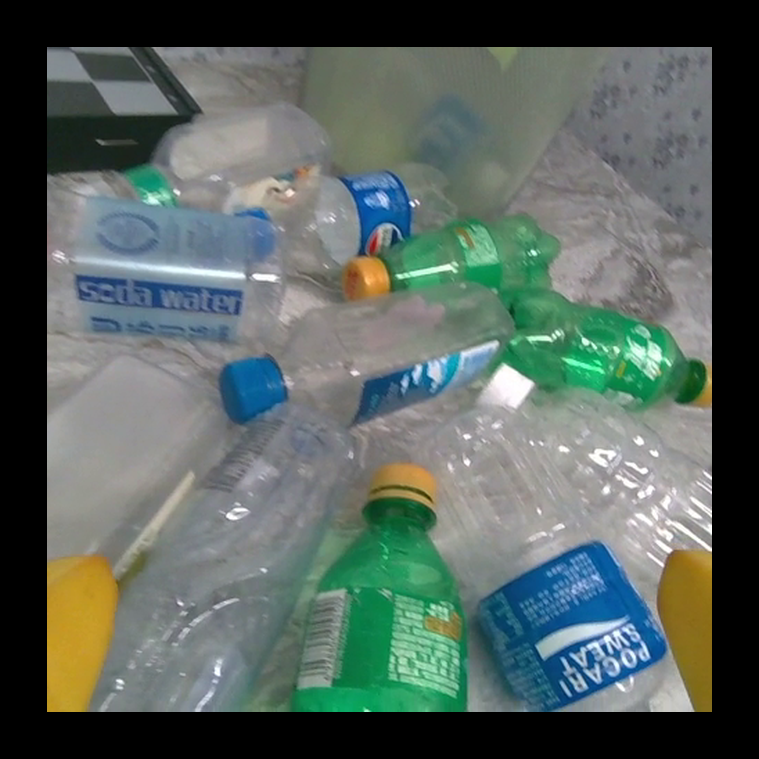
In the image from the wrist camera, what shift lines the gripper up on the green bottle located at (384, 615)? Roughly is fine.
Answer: About 0 inches to the right and 3 inches down.
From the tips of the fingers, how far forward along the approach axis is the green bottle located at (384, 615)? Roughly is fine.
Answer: Approx. 2 inches.
